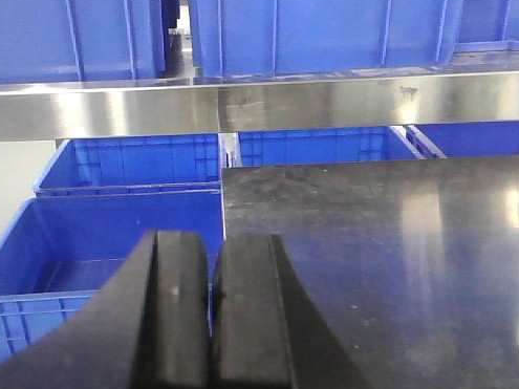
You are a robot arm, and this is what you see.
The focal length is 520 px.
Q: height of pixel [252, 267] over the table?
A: 21 cm
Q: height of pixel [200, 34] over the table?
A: 14 cm
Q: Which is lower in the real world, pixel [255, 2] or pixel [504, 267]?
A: pixel [504, 267]
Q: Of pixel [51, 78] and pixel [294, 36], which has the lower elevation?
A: pixel [51, 78]
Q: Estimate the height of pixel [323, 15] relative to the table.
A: 16 cm
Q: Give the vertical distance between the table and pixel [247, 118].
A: 6 cm
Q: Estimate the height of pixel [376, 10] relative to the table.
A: 16 cm
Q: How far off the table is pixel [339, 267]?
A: 0 cm
